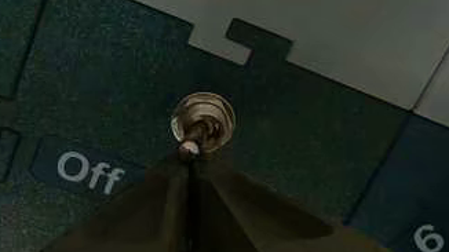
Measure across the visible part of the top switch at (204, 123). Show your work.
Physical span ≈ 1.6 cm
Edges: (170, 123), (234, 123)
Span in pixels = 234 − 170 = 64 px
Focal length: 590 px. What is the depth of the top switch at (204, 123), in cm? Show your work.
Depth = focal length × physical span ÷ span in pixels = 590 × 1.6 ÷ 64 = 14.8 cm
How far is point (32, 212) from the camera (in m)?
0.163
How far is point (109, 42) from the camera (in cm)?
14.5
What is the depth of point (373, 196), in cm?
15.7
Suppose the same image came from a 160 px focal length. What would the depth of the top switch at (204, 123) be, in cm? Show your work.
Depth = focal length × physical span ÷ span in pixels = 160 × 1.6 ÷ 64 = 4.0 cm
